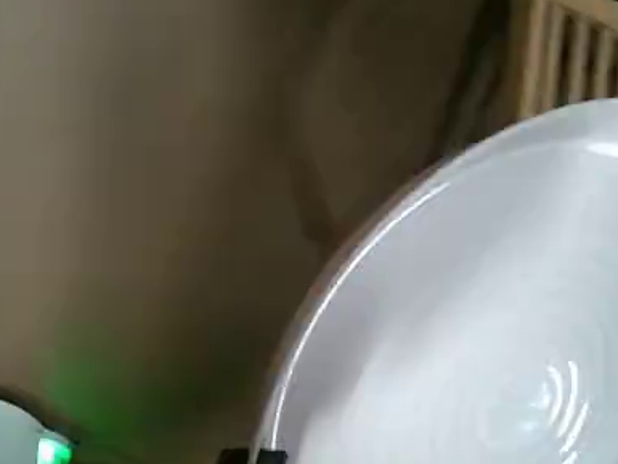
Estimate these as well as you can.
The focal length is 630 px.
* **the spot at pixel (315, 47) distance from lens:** 42.1 centimeters
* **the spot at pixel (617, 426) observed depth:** 20.6 centimeters
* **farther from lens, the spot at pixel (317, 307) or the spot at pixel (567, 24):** the spot at pixel (567, 24)
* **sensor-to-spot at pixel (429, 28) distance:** 43.1 centimeters
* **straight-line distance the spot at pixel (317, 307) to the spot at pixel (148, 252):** 37.2 centimeters
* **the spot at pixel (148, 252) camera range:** 48.9 centimeters
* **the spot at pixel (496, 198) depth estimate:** 16.6 centimeters
